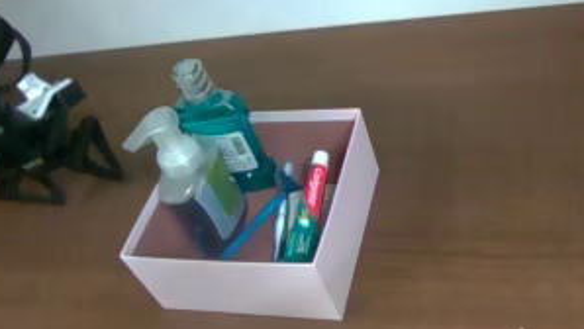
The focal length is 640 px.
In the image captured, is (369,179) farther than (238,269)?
Yes

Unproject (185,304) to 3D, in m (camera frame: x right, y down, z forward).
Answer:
(-0.102, 0.138, 0.645)

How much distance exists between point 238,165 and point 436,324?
0.905 ft

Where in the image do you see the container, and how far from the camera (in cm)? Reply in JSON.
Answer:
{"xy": [245, 284], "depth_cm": 58.0}

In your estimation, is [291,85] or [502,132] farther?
[291,85]

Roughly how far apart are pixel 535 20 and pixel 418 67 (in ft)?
0.556

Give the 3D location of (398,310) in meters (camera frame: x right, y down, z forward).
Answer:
(0.098, 0.133, 0.574)

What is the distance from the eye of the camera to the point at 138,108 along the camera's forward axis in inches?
36.41

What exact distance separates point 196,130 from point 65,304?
0.769 feet

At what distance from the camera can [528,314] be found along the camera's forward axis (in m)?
0.530

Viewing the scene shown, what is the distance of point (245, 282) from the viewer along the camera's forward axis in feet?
1.894

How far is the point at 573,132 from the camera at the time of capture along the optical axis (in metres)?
0.652

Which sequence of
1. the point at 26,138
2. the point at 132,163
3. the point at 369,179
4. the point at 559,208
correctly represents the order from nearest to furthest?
the point at 559,208 < the point at 369,179 < the point at 26,138 < the point at 132,163

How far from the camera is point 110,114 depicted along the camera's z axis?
36.86 inches

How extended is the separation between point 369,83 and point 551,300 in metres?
0.380

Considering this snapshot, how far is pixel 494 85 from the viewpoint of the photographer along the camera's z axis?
0.740m

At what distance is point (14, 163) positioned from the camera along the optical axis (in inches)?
28.22

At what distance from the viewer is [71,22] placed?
1.049 meters
